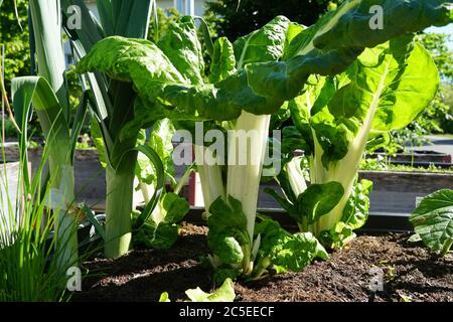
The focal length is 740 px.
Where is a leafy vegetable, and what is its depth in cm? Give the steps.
Position in the image: (351, 131)
Endpoints: (303, 229), (404, 36)
Size in the image = √((404 − 303)² + (229 − 36)²) = 218 px
Real size ≈ 40.0 cm
Distance = focal length × real size ÷ size in the image = 740 × 40.0 ÷ 218 = 135.8 cm
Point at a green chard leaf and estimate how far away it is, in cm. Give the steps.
Position in the image: (287, 248)
Endpoints: (255, 233), (326, 258)
Size in the image = √((326 − 255)² + (258 − 233)²) = 75 px
Real size ≈ 12.3 cm
Distance = focal length × real size ÷ size in the image = 740 × 12.3 ÷ 75 = 121.4 cm
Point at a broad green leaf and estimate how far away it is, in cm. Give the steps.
Position in the image: (132, 64)
Endpoints: (90, 52), (185, 81)
Size in the image = √((185 − 90)² + (81 − 52)²) = 99 px
Real size ≈ 15.0 cm
Distance = focal length × real size ÷ size in the image = 740 × 15.0 ÷ 99 = 112.1 cm
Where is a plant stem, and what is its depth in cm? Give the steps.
Position in the image: (252, 165)
Endpoints: (250, 114), (250, 239)
Size in the image = 239 − 114 = 125 px
Real size ≈ 20.9 cm
Distance = focal length × real size ÷ size in the image = 740 × 20.9 ÷ 125 = 123.7 cm
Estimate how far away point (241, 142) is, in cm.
121.6
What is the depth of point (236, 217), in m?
1.21
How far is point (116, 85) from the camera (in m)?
1.29
